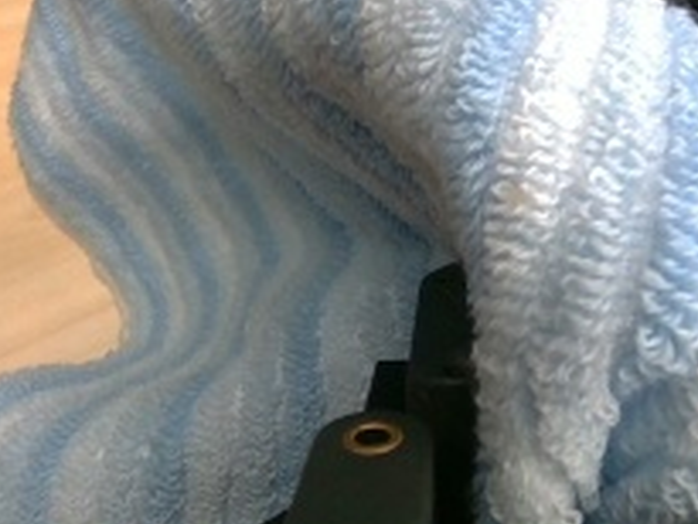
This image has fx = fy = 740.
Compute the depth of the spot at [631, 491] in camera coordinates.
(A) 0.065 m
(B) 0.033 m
(A)
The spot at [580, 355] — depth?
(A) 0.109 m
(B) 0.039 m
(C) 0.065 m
(C)
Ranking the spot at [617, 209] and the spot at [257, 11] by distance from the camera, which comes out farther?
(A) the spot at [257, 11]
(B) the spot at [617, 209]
(A)
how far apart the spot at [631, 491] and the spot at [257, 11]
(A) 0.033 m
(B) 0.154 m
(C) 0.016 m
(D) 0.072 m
(D)
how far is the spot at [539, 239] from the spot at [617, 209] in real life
0.008 m
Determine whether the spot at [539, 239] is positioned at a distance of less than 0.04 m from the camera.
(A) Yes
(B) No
(B)
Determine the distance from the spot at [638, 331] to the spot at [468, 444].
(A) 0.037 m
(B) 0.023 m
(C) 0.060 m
(B)
